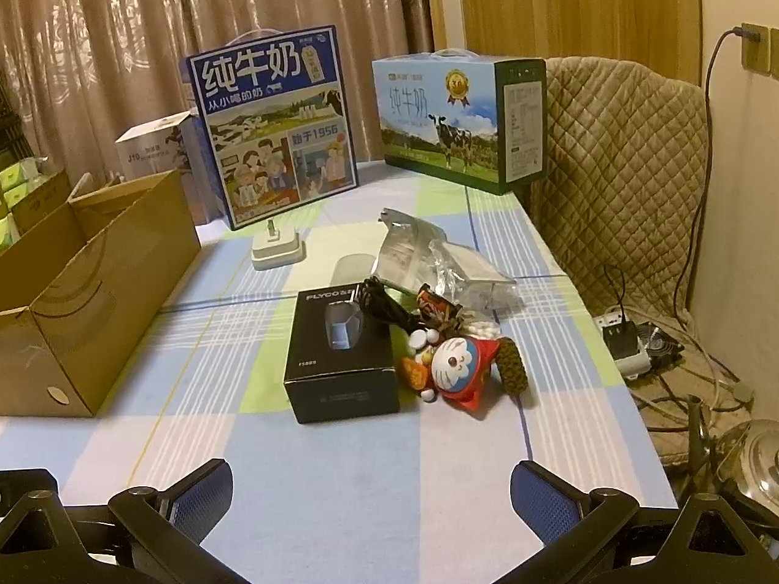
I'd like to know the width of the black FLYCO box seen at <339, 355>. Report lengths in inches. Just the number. 3.0
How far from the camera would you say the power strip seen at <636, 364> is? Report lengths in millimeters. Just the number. 706
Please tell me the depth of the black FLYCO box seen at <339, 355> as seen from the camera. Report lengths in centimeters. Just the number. 33.2
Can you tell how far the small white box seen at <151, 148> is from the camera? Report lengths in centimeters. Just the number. 61.8
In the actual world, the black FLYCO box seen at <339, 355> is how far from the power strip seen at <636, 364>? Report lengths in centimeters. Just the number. 61.3
